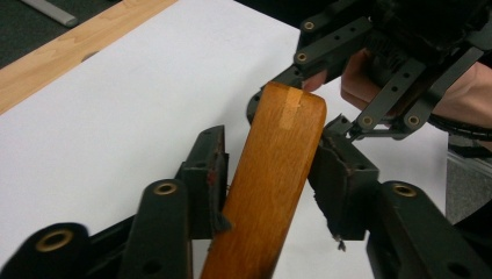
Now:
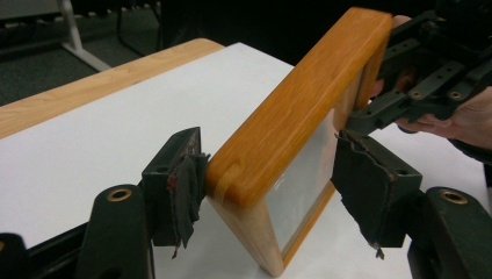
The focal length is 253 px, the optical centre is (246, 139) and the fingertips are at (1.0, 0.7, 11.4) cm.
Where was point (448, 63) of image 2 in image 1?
[406, 62]
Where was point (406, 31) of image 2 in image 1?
[355, 7]
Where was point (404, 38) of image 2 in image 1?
[352, 19]
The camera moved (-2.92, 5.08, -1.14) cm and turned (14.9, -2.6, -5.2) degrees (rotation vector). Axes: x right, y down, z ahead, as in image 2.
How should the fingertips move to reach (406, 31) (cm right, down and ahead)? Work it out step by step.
Same point in image 1: (355, 7)
Lens distortion: small
Without the rotation = (355, 7) rotated by (-14.9, 2.6, 5.2) degrees = (367, 90)
Parallax in y = 90 - 31 = 59 px
Pixels from centre = 90 - 139 = -49 px
Depth = (focal length * move down - pixels from centre * move ahead) / parallax = (253 * 5.08 - (-49) * (-1.14)) / 59 = (1285.24 - 55.86) / 59 = 1229.38 / 59 = 20.8 cm
Right of the camera: about 13.4 cm
Down from the camera: about -9.0 cm
Offset = (right, down, depth) - fingertips = (13.4, -9.0, 20.8) - (1.0, 0.7, 11.4) = (12.4, -9.7, 9.4) cm
Between the fingers? no
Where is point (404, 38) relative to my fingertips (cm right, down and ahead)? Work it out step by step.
Same point in image 1: (352, 19)
Lens distortion: small
Without the rotation = (352, 19) rotated by (-14.9, 2.6, 5.2) degrees = (364, 100)
Parallax in y = 100 - 38 = 62 px
Pixels from centre = 100 - 139 = -39 px
Depth = (focal length * move down - pixels from centre * move ahead) / parallax = (253 * 5.08 - (-39) * (-1.14)) / 62 = (1285.24 - 44.46) / 62 = 1240.78 / 62 = 20.0 cm
Right of the camera: about 12.7 cm
Down from the camera: about -8.0 cm
Offset = (right, down, depth) - fingertips = (12.7, -8.0, 20.0) - (1.0, 0.7, 11.4) = (11.7, -8.7, 8.6) cm
Between the fingers? no
